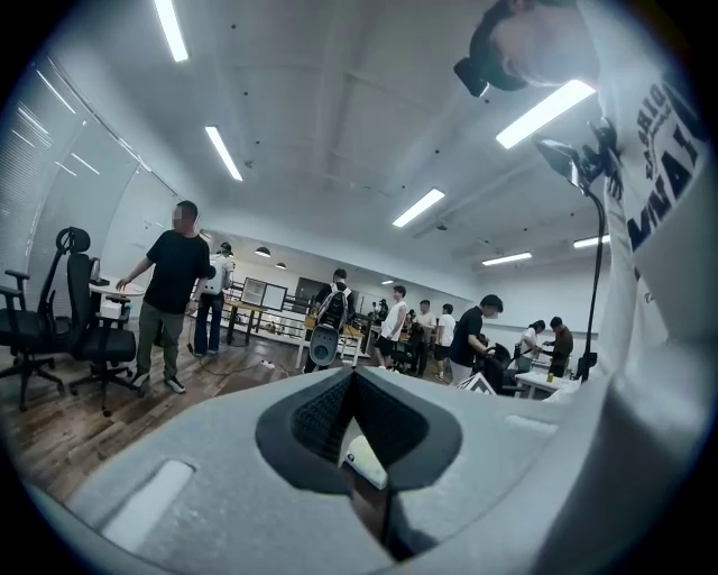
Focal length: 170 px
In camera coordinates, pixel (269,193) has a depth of 352.2 cm.
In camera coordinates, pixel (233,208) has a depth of 332.5 cm.
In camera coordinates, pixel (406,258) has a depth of 433.5 cm.
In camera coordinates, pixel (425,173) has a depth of 251.0 cm.
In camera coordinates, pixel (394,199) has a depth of 336.7 cm.
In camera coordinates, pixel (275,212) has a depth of 357.4 cm.
